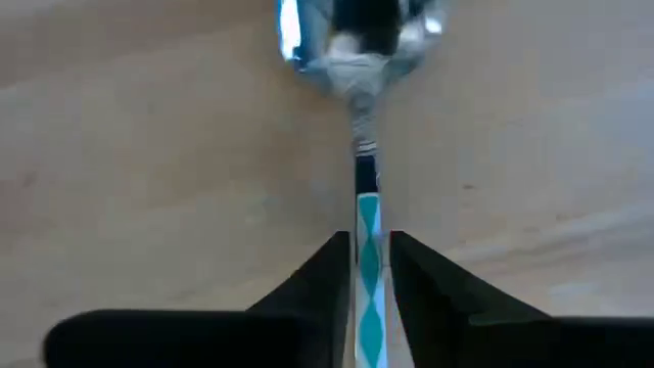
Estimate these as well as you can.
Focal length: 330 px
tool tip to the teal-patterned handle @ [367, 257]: 1.1 centimeters
